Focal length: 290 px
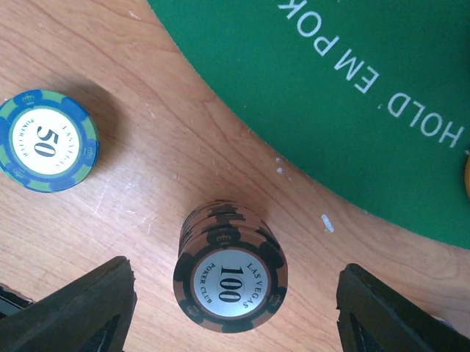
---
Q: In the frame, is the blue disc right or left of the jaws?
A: left
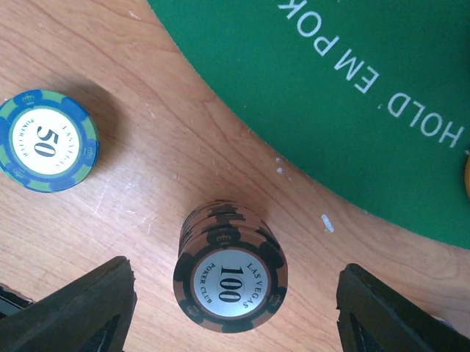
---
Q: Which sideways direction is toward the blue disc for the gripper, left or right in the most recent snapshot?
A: left
